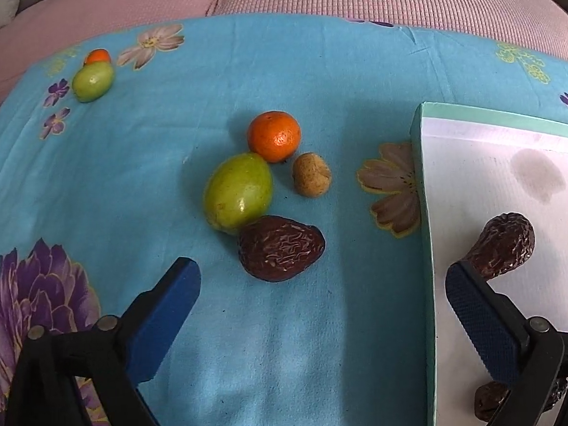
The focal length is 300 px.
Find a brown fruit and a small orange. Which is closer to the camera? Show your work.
Brown fruit: at (276, 247), depth ≈ 13.8 cm
Small orange: at (273, 135), depth ≈ 18.1 cm
Compare the depths: 13.8 < 18.1
Closer to the camera: brown fruit
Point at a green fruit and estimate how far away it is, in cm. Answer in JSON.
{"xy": [239, 191], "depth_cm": 15.3}
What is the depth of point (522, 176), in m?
0.189
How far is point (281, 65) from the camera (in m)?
0.249
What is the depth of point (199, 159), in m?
0.197
